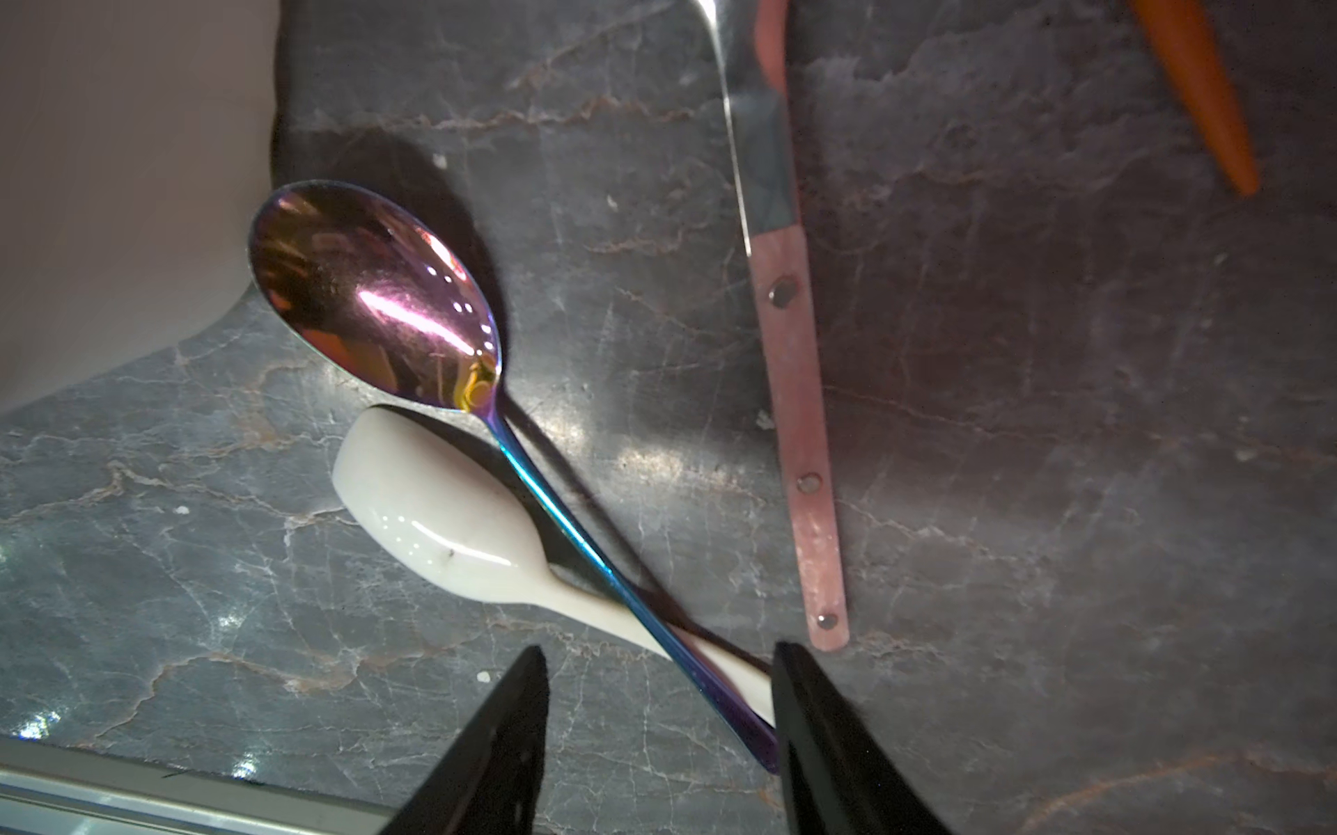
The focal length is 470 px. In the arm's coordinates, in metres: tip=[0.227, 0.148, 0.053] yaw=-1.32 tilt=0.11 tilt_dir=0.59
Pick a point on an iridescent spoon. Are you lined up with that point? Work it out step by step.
Iridescent spoon: at (377, 310)
Where the gripper would land: (669, 536)
Offset right in the picture ≈ -0.069 m
Offset up in the picture ≈ 0.063 m
Picture right, in the arm's axes = (cos(yaw), sin(yaw)) = (cos(-1.32), sin(-1.32)) = (0.248, -0.969)
Picture up, in the arm's axes = (-sin(yaw), cos(yaw)) = (0.969, 0.248)
Move = offset right * picture right + offset up * picture up = -0.069 * (0.248, -0.969) + 0.063 * (0.969, 0.248) = (0.044, 0.082) m
Goal = tip + move = (0.227, 0.148) + (0.044, 0.082) = (0.271, 0.230) m
Distance to move = sqrt(0.044^2 + 0.082^2) = 0.093 m
Lined up (within 0.02 m)? 0.093 >= 0.02, so no
